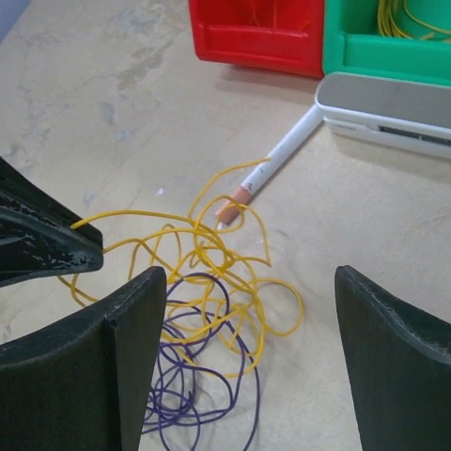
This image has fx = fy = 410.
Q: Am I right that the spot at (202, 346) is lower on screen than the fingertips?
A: yes
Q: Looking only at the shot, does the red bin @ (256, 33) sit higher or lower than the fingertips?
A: higher
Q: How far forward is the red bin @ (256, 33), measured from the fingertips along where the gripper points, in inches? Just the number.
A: 8.7
